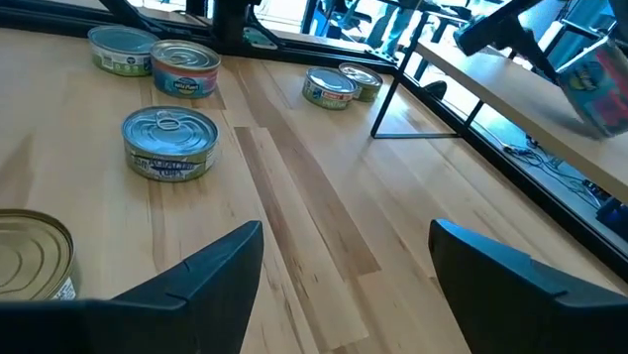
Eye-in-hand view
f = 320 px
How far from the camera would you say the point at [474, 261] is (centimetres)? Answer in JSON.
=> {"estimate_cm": 7.9}
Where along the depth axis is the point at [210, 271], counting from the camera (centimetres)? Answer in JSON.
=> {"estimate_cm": 6.9}
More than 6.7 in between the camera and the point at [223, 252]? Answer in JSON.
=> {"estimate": false}
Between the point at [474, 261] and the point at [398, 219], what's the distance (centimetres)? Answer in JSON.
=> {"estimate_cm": 28.3}
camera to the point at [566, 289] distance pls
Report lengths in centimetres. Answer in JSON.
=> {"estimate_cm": 6.0}
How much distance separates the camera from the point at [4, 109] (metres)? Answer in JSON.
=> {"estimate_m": 0.317}
